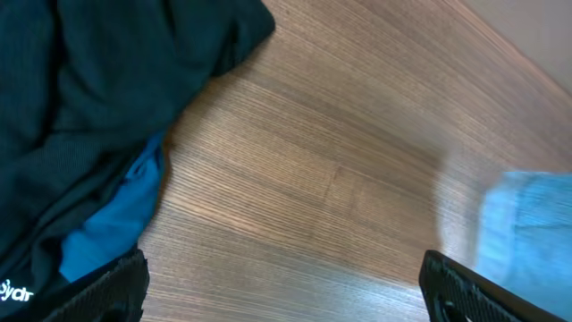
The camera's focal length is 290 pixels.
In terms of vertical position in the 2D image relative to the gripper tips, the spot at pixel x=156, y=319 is further down.
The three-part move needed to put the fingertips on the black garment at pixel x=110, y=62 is 4 inches left, 2 inches up and 5 inches forward.
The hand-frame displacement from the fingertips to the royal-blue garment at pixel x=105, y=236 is 5 inches left, 3 inches down and 4 inches forward.
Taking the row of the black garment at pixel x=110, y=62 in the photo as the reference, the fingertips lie below it.
